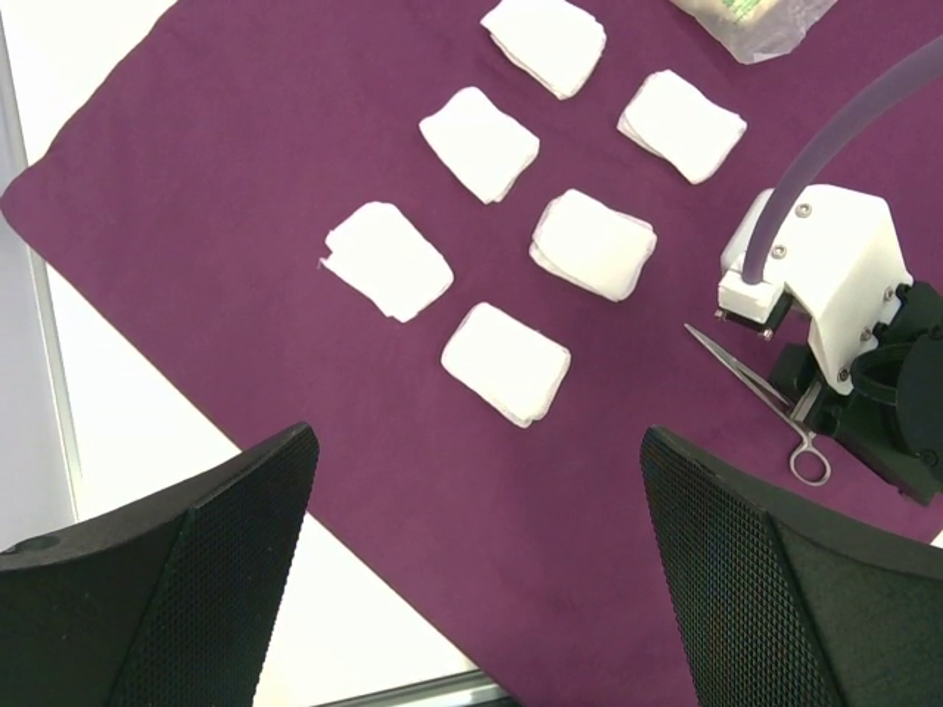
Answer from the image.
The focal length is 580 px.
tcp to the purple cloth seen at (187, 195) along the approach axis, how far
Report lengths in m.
Approximately 0.257 metres.
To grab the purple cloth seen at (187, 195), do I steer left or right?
Left.
